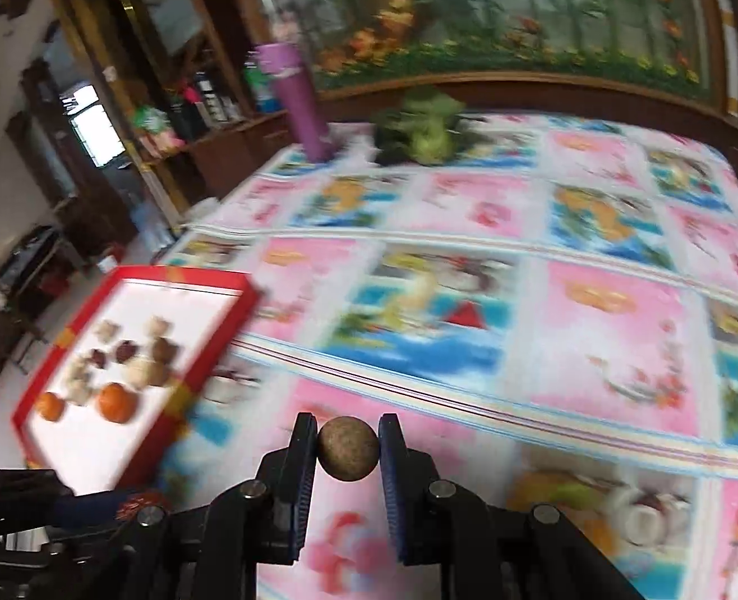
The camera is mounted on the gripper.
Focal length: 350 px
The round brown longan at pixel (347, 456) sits 0.10 m from the camera.
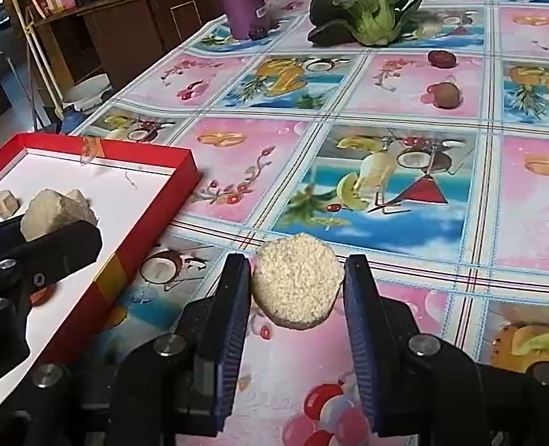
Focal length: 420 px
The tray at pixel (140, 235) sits 0.27 m from the camera.
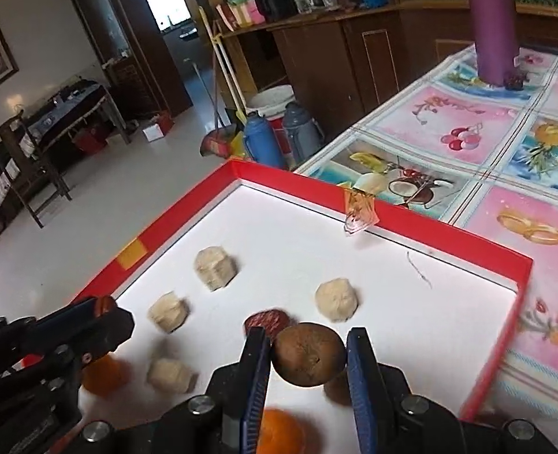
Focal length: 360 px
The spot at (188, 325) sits 0.23 m from the camera.
